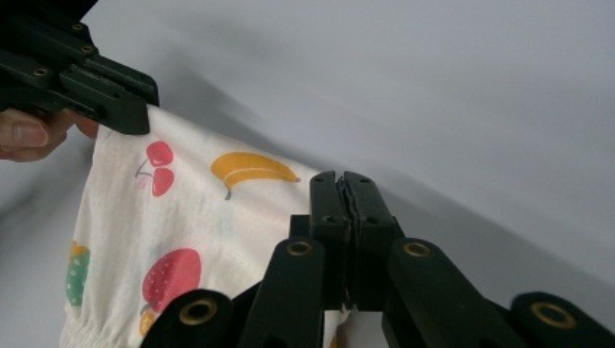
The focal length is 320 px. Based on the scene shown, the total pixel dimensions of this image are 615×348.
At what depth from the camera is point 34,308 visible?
0.215 m

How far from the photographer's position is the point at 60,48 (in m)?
0.172

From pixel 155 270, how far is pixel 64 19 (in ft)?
0.507

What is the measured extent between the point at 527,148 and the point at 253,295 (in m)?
0.117

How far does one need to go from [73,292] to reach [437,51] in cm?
23.0

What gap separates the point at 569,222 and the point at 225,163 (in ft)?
0.441

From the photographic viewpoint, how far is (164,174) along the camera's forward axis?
6.63 inches

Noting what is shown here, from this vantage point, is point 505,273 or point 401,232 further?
point 505,273

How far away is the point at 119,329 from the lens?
152 mm

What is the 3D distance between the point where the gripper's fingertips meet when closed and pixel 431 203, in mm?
44

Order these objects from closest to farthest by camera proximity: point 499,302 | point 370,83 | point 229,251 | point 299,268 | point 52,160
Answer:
point 299,268 → point 499,302 → point 229,251 → point 370,83 → point 52,160

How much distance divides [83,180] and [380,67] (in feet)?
0.815

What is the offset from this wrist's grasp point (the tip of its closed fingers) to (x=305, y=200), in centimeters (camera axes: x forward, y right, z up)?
(1.3, -1.0, -0.4)

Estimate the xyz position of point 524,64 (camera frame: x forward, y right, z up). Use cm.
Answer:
(13.6, 9.4, 4.8)

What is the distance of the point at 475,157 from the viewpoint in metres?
0.128

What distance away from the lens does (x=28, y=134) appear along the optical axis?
16.9 centimetres

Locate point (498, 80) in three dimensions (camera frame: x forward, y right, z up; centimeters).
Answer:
(13.8, 8.4, 4.1)

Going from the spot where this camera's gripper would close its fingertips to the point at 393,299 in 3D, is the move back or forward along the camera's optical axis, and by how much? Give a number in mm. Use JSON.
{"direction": "back", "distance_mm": 43}

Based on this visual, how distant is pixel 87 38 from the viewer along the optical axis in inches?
7.18

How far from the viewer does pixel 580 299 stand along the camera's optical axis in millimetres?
96

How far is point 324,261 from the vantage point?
2.58 inches

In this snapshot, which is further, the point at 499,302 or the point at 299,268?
the point at 499,302

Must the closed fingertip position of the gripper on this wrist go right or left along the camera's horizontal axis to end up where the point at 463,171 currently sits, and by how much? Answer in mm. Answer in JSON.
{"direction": "right", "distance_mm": 55}

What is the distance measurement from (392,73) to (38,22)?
0.195 meters

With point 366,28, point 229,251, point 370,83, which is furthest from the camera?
point 366,28

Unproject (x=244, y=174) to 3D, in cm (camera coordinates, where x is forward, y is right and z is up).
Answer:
(14.0, -2.8, 0.0)

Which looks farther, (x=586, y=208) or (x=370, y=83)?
(x=370, y=83)
